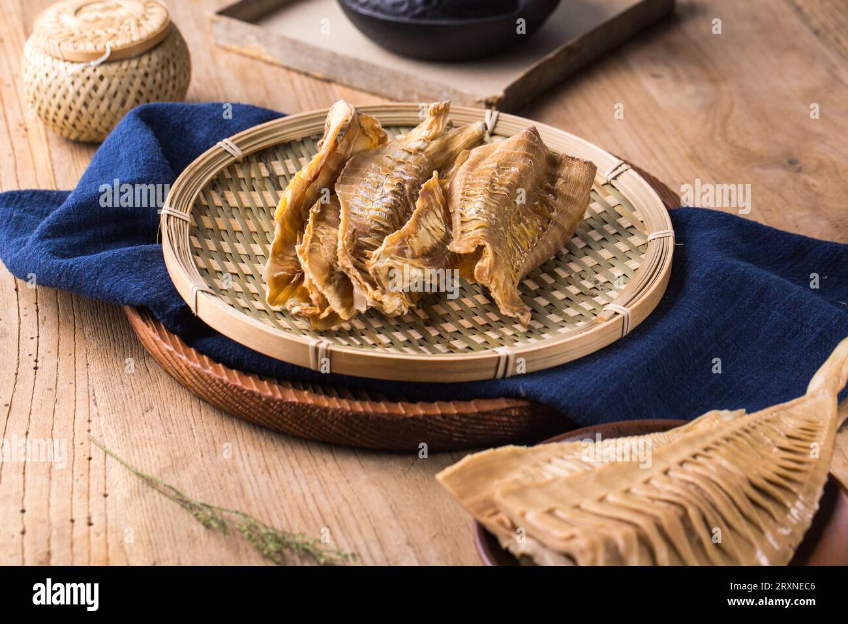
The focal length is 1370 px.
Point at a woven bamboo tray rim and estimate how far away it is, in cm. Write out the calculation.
Position in the image: (404, 361)
Edge pixels: (162, 239), (666, 268)
Size in the image = sqrt((666 - 162)^2 + (268 - 239)^2) = 505 px
True size ≈ 29.1 cm
Depth = focal length * true size / size in the image = 1370 * 29.1 / 505 = 78.9 cm
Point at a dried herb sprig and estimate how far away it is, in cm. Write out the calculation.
Position in the image: (243, 525)
Edge pixels: (90, 438), (355, 561)
Size in the image = sqrt((355 - 90)^2 + (561 - 438)^2) = 292 px
True size ≈ 14.8 cm
Depth = focal length * true size / size in the image = 1370 * 14.8 / 292 = 69.4 cm
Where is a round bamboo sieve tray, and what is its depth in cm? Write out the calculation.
Position in the image: (441, 324)
Edge pixels: (162, 239), (662, 286)
Size in the image = sqrt((662 - 162)^2 + (286 - 239)^2) = 502 px
True size ≈ 29.6 cm
Depth = focal length * true size / size in the image = 1370 * 29.6 / 502 = 80.8 cm
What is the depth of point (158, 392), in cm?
78.6
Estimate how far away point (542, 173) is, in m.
0.835
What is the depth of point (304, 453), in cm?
75.1
